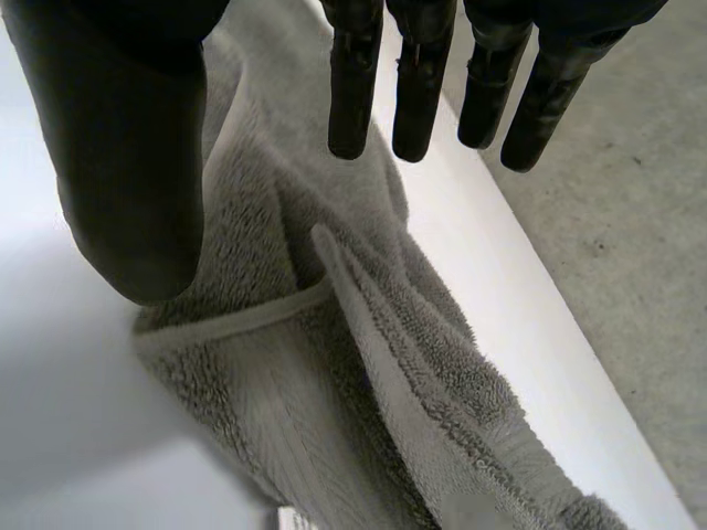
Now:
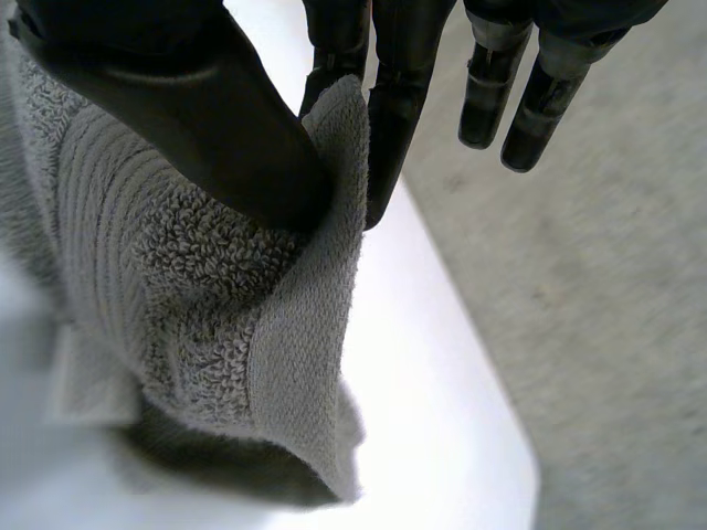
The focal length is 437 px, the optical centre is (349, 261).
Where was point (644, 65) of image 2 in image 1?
out of view
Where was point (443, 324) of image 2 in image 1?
[597, 411]
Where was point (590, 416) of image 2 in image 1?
out of view
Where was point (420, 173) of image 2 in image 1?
[552, 238]
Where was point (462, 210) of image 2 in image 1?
[606, 278]
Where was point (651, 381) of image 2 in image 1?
out of view
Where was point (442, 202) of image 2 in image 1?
[581, 269]
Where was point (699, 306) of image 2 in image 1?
out of view
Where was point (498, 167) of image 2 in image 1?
[651, 229]
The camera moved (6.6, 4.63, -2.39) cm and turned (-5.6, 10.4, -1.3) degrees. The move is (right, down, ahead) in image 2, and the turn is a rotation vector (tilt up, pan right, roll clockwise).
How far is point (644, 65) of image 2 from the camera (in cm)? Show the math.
Same point in image 1: out of view, so can't triangulate
Depth by eye ~ 53.5 cm
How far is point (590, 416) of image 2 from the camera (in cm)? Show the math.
Same point in image 1: out of view, so can't triangulate
Depth by eye ~ 60.8 cm
